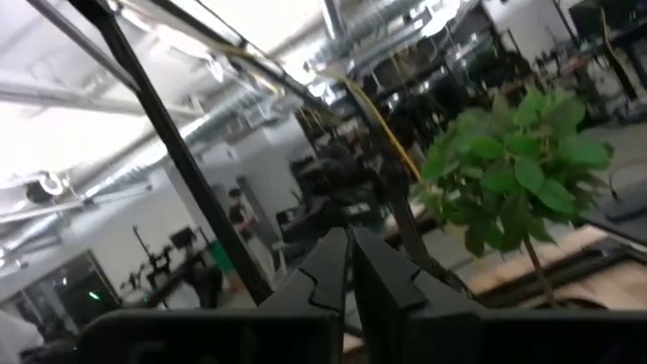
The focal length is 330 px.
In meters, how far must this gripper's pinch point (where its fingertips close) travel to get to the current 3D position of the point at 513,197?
0.31

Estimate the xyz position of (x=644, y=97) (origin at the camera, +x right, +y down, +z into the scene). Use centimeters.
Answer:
(339.0, -91.5, 340.3)

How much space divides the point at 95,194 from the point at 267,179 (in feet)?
7.47

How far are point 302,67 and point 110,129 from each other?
2.38m

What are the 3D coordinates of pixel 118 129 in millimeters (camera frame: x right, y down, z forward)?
(-2304, -630, 3719)

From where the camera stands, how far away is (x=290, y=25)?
3.64m

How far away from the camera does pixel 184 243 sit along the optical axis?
4.63m

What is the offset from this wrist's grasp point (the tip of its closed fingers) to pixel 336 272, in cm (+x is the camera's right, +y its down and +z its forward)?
(-0.7, 0.1, -3.6)

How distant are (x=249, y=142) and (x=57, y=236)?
281.8cm

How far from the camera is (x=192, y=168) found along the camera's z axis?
2.382 feet

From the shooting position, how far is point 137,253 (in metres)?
4.49

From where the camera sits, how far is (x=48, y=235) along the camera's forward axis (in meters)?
4.28

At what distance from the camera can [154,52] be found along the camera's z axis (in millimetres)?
2933

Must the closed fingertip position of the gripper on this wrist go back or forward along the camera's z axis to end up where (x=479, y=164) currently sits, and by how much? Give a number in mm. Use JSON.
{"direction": "forward", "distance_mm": 268}

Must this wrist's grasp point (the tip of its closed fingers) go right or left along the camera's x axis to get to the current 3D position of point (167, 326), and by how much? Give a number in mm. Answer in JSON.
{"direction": "left", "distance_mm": 27}

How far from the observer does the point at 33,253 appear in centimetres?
424.2

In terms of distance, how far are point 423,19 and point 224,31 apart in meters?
3.50

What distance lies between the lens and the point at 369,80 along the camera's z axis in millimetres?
4613

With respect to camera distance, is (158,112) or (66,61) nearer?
(158,112)

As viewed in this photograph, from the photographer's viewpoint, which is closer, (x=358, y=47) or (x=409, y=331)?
(x=409, y=331)

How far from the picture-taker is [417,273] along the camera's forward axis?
2.85 inches

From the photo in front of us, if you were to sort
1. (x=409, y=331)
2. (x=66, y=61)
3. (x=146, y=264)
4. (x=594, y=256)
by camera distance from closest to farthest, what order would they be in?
(x=409, y=331) < (x=594, y=256) < (x=66, y=61) < (x=146, y=264)

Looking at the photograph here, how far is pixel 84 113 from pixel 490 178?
3.87 m

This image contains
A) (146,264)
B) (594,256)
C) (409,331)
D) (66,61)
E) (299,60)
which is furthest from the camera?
(146,264)

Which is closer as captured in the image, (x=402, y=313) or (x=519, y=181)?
(x=402, y=313)

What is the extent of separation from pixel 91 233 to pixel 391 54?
15.771ft

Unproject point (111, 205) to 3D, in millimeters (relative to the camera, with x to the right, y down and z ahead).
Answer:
(-2865, 284, 4468)
